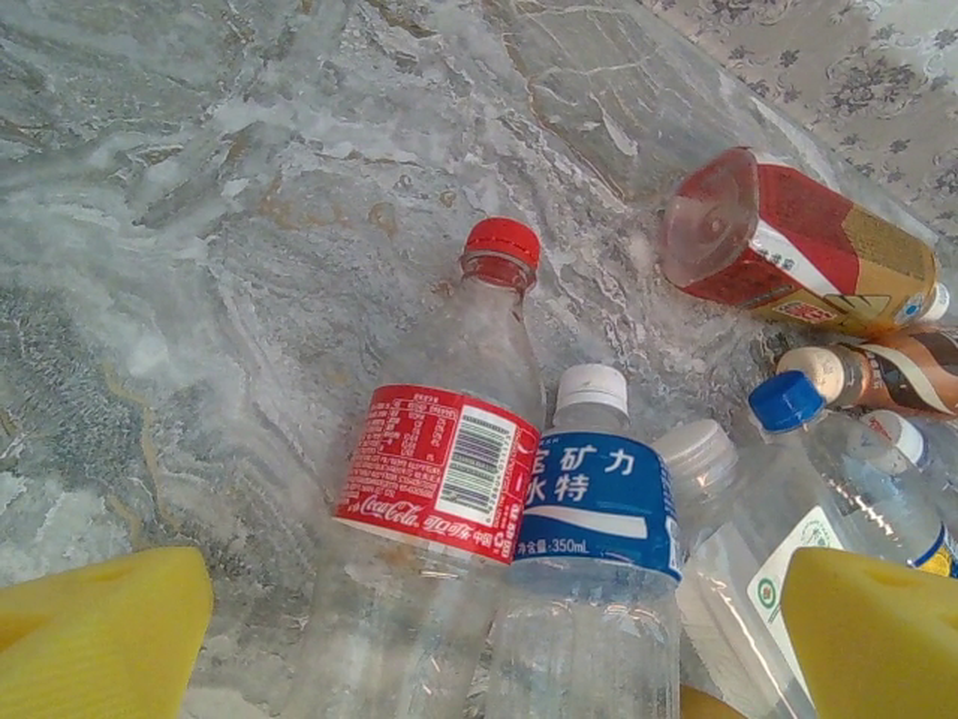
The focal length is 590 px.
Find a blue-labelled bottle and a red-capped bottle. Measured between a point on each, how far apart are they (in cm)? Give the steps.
Blue-labelled bottle: pixel (587, 620), depth ≈ 18.6 cm
Red-capped bottle: pixel (421, 539), depth ≈ 17.2 cm
Difference across the image ≈ 5.9 cm
Depth difference = 18.6 - 17.2 = 1.4 cm
Total distance = √(difference across the image² + depth difference²) = √(5.9² + 1.4²) = 6.1 cm
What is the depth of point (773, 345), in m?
0.344
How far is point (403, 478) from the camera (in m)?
0.177
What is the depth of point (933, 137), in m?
0.419
